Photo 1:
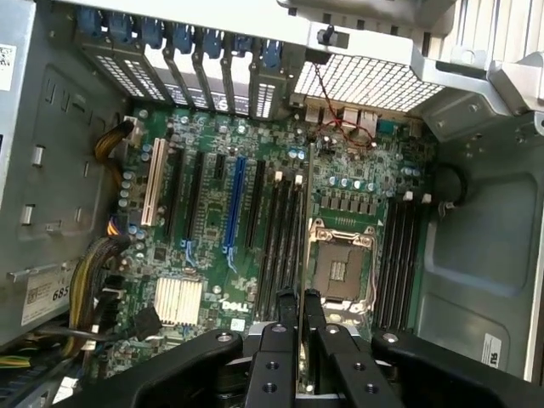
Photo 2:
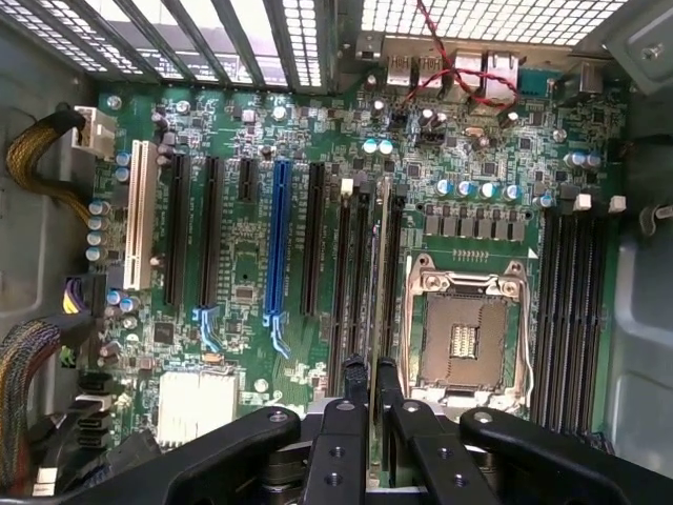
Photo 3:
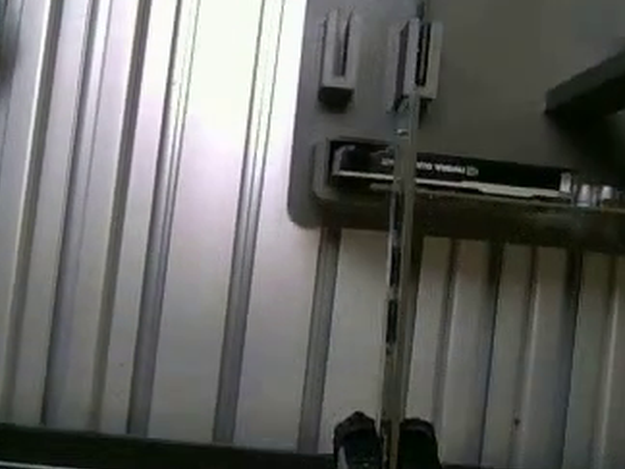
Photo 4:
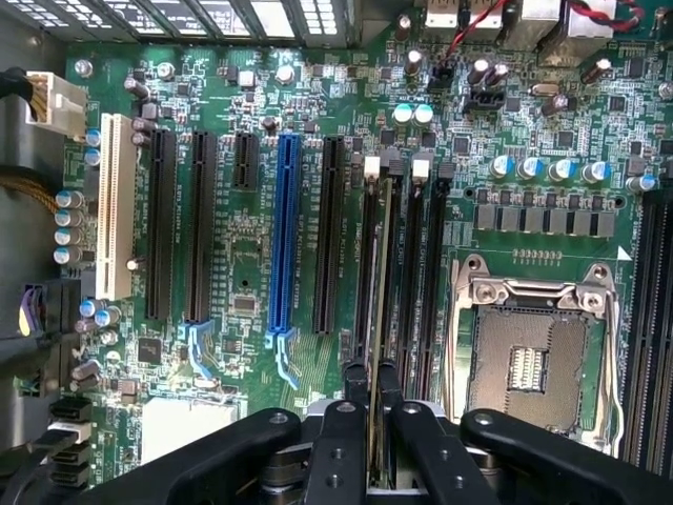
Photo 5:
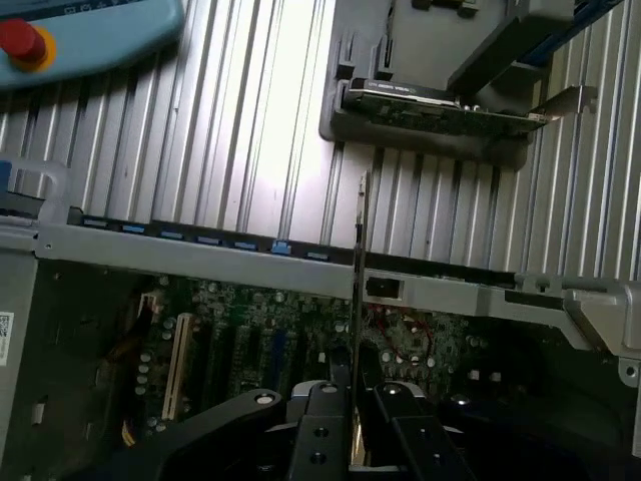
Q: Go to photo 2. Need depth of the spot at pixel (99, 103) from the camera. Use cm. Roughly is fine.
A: 25
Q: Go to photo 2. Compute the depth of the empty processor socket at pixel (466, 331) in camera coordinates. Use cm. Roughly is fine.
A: 25
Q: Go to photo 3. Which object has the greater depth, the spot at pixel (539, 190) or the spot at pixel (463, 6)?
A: spot at pixel (463, 6)
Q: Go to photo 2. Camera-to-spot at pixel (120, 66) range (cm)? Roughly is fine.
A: 23
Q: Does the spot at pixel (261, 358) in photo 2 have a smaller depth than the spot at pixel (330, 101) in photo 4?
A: Nope.
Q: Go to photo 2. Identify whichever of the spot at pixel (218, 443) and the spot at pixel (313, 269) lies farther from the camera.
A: spot at pixel (313, 269)
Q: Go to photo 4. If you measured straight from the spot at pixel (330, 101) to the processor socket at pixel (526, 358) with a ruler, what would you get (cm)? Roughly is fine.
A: 15
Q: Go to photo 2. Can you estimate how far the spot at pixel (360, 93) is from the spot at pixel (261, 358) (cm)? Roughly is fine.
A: 17
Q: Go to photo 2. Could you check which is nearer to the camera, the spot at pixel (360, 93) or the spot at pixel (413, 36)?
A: spot at pixel (413, 36)
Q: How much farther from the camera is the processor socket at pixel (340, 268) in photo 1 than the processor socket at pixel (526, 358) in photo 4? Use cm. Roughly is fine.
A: 16
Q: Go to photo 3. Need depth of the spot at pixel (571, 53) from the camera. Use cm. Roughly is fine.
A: 36
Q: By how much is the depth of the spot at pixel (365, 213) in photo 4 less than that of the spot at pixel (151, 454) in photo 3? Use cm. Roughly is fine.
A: 15
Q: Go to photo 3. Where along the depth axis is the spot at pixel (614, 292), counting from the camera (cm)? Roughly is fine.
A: 37
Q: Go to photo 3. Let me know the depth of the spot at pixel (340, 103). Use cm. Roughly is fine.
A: 35
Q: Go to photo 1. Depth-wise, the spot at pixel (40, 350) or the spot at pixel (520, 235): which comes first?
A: spot at pixel (520, 235)
